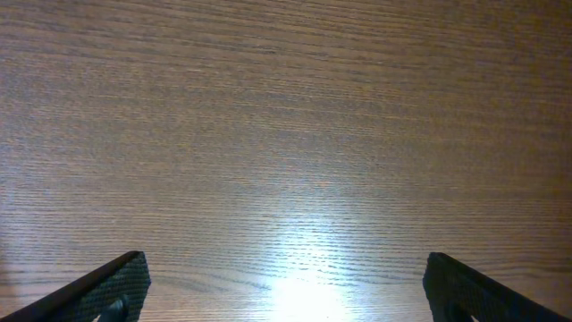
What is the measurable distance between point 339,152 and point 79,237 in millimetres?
195

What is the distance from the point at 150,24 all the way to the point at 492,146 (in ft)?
0.865

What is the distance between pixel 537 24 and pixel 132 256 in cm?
28.7

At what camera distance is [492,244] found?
0.264 metres

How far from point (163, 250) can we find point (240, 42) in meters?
0.159

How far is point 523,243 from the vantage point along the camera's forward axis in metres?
0.269

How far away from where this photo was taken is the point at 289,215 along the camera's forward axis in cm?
22.3

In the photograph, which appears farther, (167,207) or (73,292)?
(167,207)

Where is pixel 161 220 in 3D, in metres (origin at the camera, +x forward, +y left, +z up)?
(0.208, 0.088, -0.044)

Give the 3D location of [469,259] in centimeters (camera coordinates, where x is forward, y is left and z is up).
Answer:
(26.5, -17.2, -9.2)

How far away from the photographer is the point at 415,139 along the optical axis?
0.720 feet

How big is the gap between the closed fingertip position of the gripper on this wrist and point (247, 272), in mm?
151

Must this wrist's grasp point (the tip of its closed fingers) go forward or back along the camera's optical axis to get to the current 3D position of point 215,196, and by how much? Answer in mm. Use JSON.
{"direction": "forward", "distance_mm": 115}

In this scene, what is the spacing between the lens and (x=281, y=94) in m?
0.194

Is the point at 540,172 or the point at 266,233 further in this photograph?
the point at 540,172

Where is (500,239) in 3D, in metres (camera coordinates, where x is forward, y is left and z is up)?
(0.263, -0.199, -0.073)

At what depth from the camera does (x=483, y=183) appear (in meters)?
0.242

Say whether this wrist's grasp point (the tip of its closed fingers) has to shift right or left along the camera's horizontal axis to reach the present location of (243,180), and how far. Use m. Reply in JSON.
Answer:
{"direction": "left", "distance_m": 0.028}

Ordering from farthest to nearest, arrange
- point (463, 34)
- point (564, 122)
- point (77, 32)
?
point (564, 122) > point (463, 34) > point (77, 32)

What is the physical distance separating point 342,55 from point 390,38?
0.113ft

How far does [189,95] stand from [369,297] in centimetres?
22.8

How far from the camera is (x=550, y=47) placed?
0.702ft

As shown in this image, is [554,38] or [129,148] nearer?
[129,148]

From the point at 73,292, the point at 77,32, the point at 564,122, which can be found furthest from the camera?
the point at 564,122

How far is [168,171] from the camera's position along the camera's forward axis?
0.199 metres

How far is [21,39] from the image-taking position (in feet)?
0.537

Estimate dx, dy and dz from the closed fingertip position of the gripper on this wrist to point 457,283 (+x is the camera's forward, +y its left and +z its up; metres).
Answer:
(-0.018, -0.047, 0.002)
